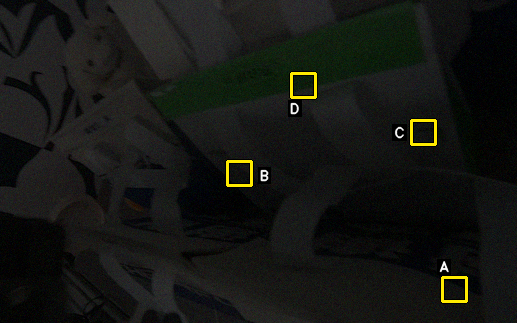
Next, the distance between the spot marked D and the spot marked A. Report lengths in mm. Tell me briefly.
About 122 mm.
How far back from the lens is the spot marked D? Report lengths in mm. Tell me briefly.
207 mm.
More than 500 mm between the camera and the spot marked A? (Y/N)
N
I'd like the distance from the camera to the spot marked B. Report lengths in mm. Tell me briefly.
That's 333 mm.
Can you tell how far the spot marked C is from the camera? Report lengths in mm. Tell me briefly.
About 218 mm from the camera.
